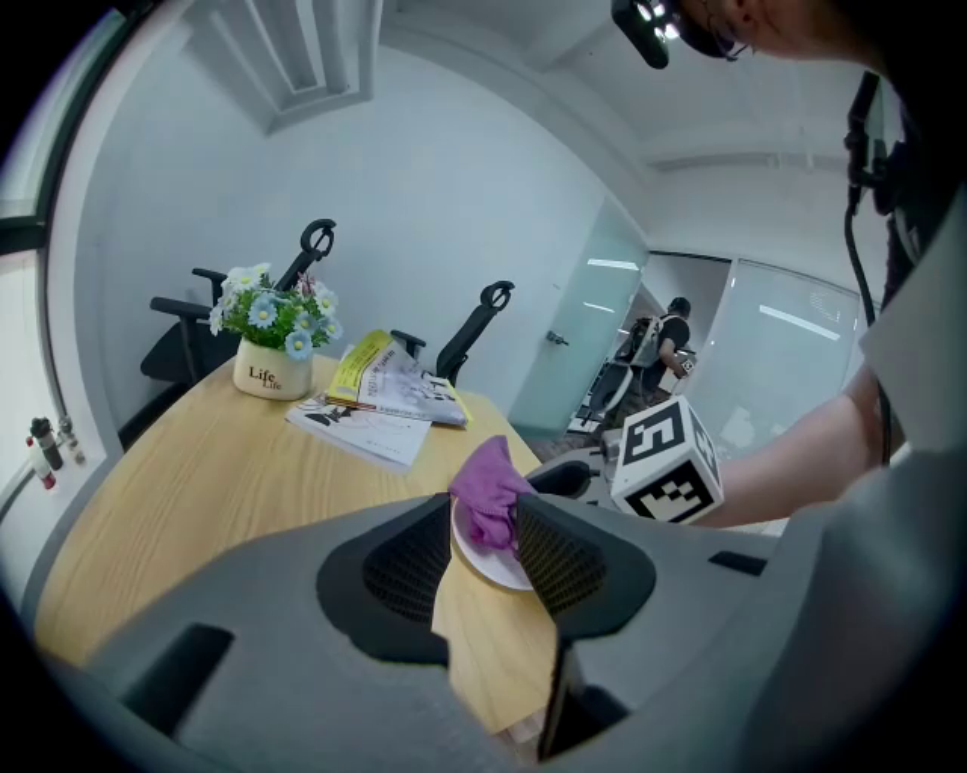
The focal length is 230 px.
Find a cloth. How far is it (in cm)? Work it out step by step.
Pixel: (485, 491)
Opposite edges: (467, 512), (526, 480)
Apparent size = sqrt((526 - 467)^2 + (512 - 480)^2) = 67 px
True size ≈ 7.0 cm
Distance = focal length * true size / apparent size = 230 * 7.0 / 67 = 24.0 cm
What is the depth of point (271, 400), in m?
0.264
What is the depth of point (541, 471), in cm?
25.4
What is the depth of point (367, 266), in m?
1.200
